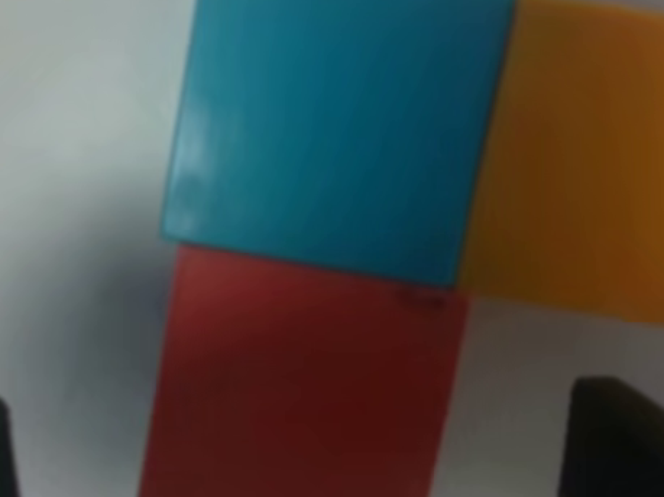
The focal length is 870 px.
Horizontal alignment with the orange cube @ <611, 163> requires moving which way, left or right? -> Right.
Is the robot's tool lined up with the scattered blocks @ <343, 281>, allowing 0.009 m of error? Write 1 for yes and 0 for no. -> 0
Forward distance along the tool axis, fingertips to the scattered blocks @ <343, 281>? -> 0.3 in.
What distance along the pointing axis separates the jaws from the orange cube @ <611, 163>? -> 0.6 in.
